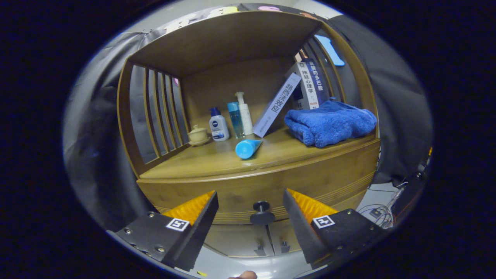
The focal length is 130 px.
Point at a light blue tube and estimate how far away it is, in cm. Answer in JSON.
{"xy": [248, 148], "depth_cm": 20.8}
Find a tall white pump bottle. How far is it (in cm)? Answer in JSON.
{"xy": [245, 113], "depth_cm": 44.7}
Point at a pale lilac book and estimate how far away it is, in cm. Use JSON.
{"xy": [276, 105], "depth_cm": 34.4}
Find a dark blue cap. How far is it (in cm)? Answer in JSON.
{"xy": [215, 111], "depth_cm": 42.8}
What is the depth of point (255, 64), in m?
0.46
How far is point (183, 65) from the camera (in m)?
0.35
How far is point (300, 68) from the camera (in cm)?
30.8
